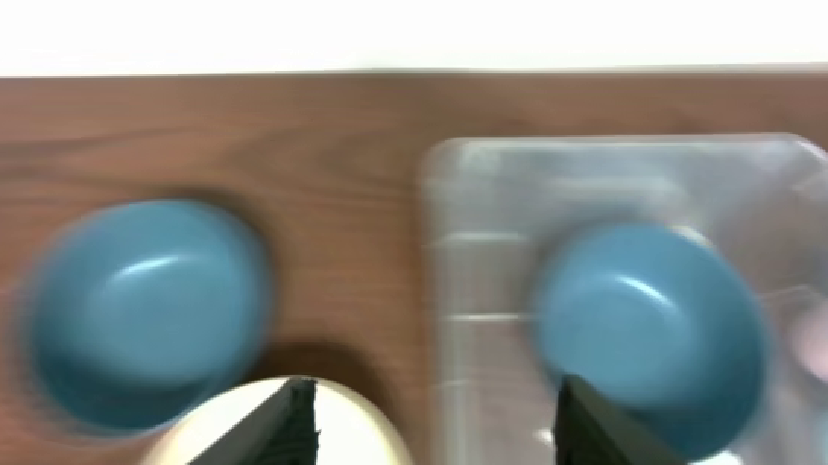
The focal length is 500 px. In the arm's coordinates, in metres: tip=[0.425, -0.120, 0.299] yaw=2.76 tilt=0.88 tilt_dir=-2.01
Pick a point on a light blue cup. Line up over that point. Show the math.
Light blue cup: at (649, 315)
Where the gripper would land: (391, 434)
Offset right in the image ≈ 0.204 m
Offset up in the image ≈ 0.090 m
Image right, in the arm's axes = (cos(yaw), sin(yaw)) = (cos(2.76), sin(2.76)) = (-0.928, 0.372)
Image up, in the arm's axes = (-sin(yaw), cos(yaw)) = (-0.372, -0.928)
Move = offset right × image right + offset up × image up = 0.204 × (-0.928, 0.372) + 0.090 × (-0.372, -0.928) = (-0.223, -0.008) m
New position = tip + move = (0.425, -0.120) + (-0.223, -0.008) = (0.202, -0.128) m
Distance to move = √((-0.223)² + (-0.008)²) = 0.223 m
Lined up to begin with (within 0.02 m)? 0.223 ≥ 0.02, so no
